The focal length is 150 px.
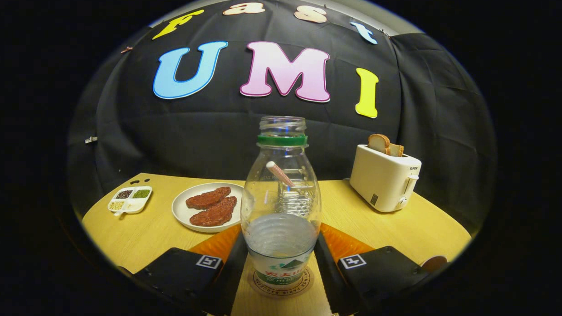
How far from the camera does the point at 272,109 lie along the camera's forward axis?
0.49m

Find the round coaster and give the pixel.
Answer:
[284,291]

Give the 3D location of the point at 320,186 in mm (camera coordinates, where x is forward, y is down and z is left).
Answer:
(468, 105, -130)

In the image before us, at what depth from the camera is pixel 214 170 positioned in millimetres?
509

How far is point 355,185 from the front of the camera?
41.9cm

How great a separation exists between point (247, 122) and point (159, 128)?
0.36 meters

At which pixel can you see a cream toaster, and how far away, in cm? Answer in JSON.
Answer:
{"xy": [385, 183], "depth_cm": 28.7}

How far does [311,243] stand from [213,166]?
0.49 meters

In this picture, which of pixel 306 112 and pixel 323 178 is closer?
pixel 306 112

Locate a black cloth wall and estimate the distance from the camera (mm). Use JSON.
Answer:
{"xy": [208, 130], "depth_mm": 465}

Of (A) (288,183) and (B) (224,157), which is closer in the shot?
(A) (288,183)

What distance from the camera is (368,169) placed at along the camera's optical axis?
36.3 cm

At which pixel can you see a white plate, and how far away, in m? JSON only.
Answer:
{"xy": [180, 211], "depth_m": 0.265}

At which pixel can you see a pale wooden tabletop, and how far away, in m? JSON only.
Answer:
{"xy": [380, 225], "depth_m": 0.249}

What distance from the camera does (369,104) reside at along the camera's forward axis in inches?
23.39

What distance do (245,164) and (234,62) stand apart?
1.466ft

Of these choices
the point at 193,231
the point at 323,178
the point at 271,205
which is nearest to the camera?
the point at 271,205

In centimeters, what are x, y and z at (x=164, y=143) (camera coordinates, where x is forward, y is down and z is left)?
(43.8, -6.7, 44.6)

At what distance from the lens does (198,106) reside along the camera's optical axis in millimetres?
434

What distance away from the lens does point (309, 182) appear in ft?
0.30

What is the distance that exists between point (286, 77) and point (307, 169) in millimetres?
514

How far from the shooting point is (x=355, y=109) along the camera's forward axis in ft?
1.90

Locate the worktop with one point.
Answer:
(139,234)
